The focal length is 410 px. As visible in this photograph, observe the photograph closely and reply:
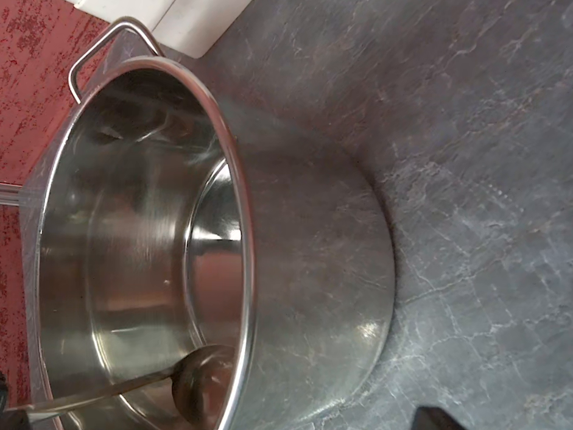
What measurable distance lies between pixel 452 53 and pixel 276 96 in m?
0.156

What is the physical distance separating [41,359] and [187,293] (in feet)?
0.500

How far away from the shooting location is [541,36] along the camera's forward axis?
0.279m

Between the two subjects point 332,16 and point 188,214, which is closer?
point 332,16

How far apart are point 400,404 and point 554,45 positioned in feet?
0.775

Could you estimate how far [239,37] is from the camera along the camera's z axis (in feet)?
1.440

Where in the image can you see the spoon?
[198,383]

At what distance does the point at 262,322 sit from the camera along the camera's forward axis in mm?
189

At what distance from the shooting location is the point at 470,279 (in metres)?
0.292

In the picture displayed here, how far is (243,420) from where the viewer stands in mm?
195

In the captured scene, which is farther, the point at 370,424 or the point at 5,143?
the point at 5,143

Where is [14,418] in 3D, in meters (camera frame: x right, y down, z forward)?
(-0.059, 0.041, 0.080)

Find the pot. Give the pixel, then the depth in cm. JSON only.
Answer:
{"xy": [321, 285], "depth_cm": 23.0}

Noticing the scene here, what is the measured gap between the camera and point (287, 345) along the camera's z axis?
0.208 m

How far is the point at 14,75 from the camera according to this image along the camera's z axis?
2.074ft

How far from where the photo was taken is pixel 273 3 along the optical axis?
41.4cm

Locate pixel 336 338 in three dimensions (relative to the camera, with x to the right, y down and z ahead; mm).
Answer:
(26, 67, 250)

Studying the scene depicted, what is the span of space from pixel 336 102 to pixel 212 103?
179mm

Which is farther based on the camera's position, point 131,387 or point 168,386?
point 168,386
